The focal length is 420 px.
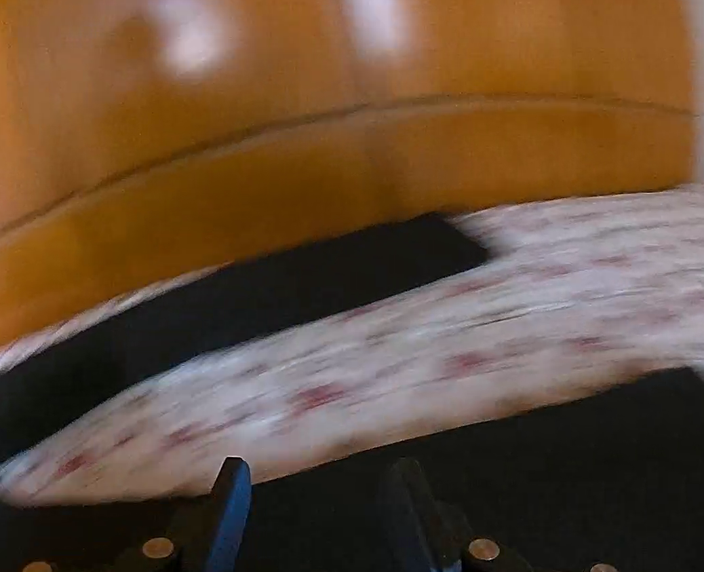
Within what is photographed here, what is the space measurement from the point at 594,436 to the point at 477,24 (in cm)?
52.6

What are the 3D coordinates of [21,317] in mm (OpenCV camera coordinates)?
(-488, 24, 476)

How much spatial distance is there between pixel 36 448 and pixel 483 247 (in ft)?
1.481

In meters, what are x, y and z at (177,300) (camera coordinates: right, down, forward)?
(-0.170, 0.010, 0.384)

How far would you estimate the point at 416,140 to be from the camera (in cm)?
52.7

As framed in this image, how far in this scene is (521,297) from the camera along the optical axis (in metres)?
0.324

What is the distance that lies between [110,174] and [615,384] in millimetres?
554

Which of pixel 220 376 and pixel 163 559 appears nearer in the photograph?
pixel 163 559

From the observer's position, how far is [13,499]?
0.191m

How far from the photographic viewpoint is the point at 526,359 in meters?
0.253

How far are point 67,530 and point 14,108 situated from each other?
50.5 cm

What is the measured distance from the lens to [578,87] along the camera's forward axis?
21.16 inches

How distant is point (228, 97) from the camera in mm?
450

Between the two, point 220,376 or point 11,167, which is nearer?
point 220,376

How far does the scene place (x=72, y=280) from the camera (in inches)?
19.03

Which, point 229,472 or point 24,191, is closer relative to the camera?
point 229,472

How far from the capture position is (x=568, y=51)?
50.9 centimetres

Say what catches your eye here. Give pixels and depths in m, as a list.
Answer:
- pants [559, 496]: 0.158 m
